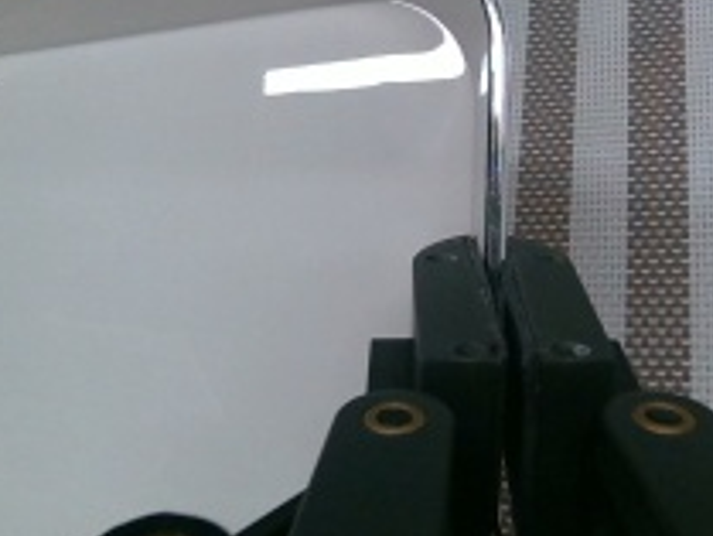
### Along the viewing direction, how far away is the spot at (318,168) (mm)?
137 millimetres

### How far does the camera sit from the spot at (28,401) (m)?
0.152 metres

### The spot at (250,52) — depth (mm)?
152 millimetres

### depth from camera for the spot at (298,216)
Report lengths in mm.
137 millimetres

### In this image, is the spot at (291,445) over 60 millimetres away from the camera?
Yes

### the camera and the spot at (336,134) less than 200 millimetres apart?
Yes

